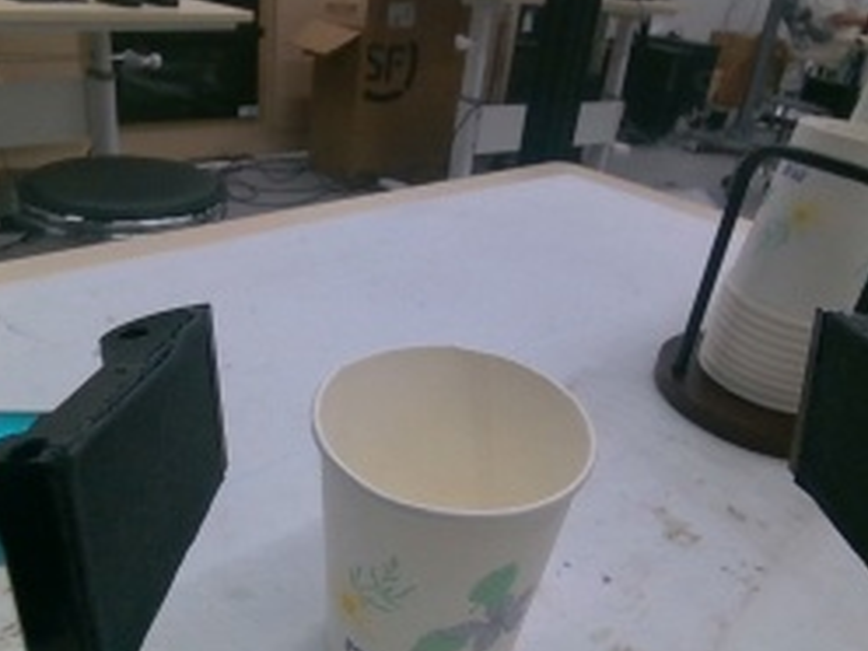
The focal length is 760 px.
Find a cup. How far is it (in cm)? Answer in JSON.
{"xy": [453, 435], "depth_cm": 21.9}
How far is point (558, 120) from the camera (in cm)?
154.9
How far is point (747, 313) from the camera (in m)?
0.350
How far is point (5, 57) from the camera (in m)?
1.833
